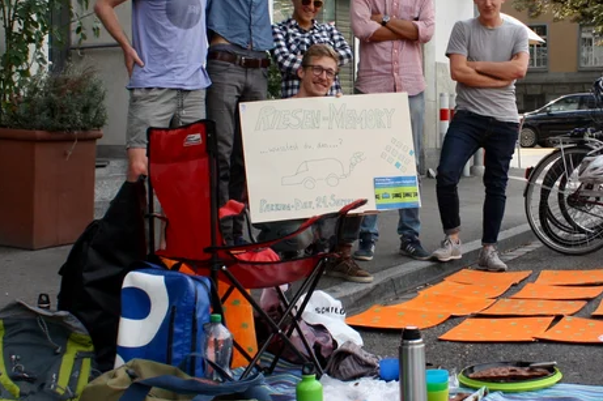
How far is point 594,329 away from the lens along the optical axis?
4.83 m

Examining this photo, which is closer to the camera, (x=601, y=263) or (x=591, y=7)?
(x=601, y=263)

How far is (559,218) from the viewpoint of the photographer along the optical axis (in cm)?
718

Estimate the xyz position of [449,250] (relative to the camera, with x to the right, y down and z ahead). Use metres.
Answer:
(1.02, 0.34, 6.69)

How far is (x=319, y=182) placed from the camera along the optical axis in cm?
472

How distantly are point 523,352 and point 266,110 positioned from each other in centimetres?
169

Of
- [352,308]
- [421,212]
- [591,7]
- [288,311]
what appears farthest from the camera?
[591,7]

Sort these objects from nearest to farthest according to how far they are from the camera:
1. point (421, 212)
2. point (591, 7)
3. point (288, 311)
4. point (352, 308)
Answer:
point (288, 311), point (352, 308), point (421, 212), point (591, 7)

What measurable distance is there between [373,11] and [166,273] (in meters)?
3.35

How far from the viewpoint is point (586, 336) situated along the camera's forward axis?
15.5 ft

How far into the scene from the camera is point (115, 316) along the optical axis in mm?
4039

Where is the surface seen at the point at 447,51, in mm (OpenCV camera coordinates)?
(1031, -1052, 6777)

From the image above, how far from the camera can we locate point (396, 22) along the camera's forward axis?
6532 mm

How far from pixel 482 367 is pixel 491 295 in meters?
1.68

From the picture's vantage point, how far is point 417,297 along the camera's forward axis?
5814mm

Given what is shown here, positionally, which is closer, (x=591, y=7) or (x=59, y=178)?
(x=59, y=178)

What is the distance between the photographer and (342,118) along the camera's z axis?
15.9ft

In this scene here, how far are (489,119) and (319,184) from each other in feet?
7.31

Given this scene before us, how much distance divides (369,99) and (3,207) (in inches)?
122

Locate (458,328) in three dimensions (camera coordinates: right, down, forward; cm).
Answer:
(81, 66, 500)

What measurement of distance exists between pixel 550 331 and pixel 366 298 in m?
1.27

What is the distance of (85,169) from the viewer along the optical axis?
7.08 m
